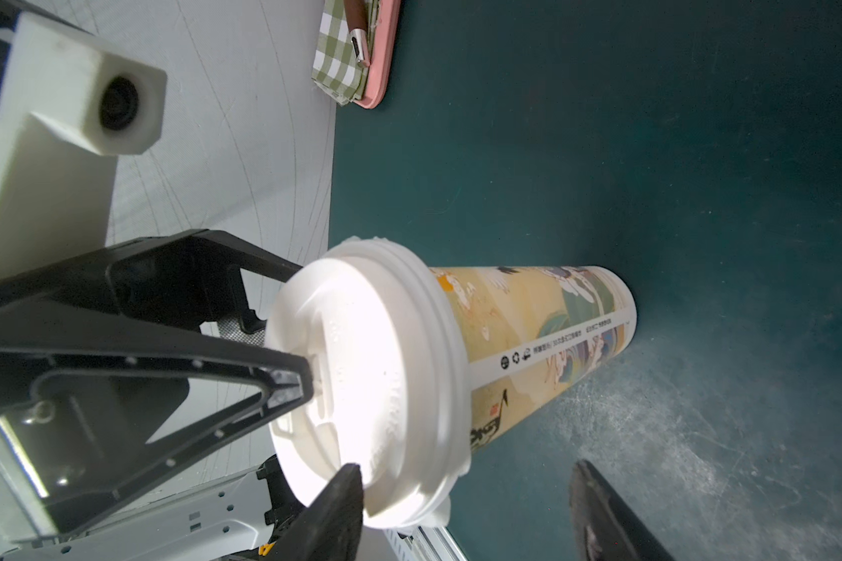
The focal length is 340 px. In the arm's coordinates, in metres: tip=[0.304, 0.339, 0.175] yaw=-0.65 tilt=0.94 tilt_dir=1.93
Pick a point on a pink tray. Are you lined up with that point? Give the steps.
Pink tray: at (386, 67)
Spot straight below the gripper: (457, 486)
Offset right in the image ≈ -0.295 m
Offset up in the image ≈ 0.302 m
Image right, in the arm's axes = (cos(yaw), sin(yaw)) = (cos(-0.65), sin(-0.65)) = (0.796, -0.605)
Image up, in the arm's axes = (-sin(yaw), cos(yaw)) = (0.605, 0.796)
Move = offset right × image right + offset up × image up = -0.295 × (0.796, -0.605) + 0.302 × (0.605, 0.796) = (-0.052, 0.419) m
Goal = tip + move = (0.304, 0.339) + (-0.052, 0.419) = (0.252, 0.758) m
Length of the move = √((-0.052)² + 0.419²) = 0.422 m
Lined up (within 0.02 m)? 0.422 ≥ 0.02, so no
